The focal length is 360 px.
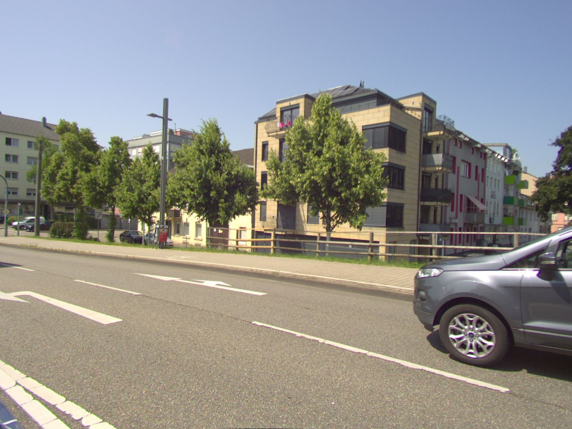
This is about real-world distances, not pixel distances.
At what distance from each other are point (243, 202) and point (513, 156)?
54864 mm

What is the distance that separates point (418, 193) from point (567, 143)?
58.0ft

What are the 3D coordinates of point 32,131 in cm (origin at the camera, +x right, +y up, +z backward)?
(-4788, 1533, -6452)

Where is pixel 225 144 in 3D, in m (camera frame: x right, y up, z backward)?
(-3.52, 3.96, -20.60)

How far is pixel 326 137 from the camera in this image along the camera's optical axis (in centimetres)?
1486

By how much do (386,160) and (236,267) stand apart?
26.0 feet

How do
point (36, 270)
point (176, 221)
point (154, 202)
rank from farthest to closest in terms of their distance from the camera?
1. point (176, 221)
2. point (154, 202)
3. point (36, 270)

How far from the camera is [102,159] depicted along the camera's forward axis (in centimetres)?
2990

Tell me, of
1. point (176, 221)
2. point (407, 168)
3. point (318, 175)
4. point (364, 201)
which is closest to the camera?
point (318, 175)

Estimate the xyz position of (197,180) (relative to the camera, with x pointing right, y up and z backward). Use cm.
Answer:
(-481, 177, -1903)

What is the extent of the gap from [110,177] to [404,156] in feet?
78.1

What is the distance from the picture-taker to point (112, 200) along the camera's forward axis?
2887 cm

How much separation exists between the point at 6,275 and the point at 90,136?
29253 millimetres

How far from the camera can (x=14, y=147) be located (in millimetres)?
60646

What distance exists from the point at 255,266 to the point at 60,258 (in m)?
10.1

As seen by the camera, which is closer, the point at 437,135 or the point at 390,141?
the point at 390,141

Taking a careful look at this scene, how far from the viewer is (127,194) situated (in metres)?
24.2

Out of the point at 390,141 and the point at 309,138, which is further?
the point at 390,141

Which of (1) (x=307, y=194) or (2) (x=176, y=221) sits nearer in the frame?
(1) (x=307, y=194)

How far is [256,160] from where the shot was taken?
32.9 meters

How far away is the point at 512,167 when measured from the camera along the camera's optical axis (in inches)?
2153

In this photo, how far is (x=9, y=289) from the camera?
7.46 m

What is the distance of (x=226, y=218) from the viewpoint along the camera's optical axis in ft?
60.3
